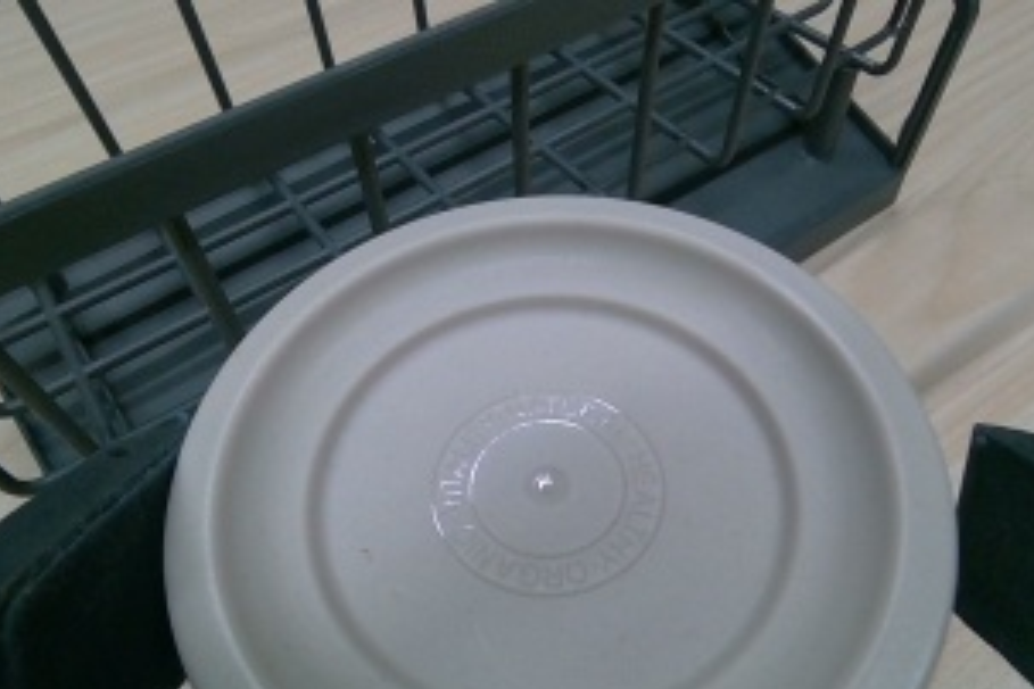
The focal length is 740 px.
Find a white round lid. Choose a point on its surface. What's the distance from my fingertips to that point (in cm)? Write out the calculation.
Where the fingertips would meet: pixel (581, 458), depth ≈ 11.4 cm
White round lid: pixel (561, 520), depth ≈ 7.5 cm
Ahead = object depth − fingertip depth = 7.5 − 11.4 = -3.9 cm
Right of the fingertips ≈ -0.5 cm
Down from the fingertips ≈ 0.4 cm
Total distance = √(ahead² + right² + down²) = √((-3.9)² + (-0.5)² + 0.4²) = 4.0 cm
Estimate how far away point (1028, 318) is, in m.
0.193
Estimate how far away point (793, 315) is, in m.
0.079
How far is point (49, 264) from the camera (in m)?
0.085
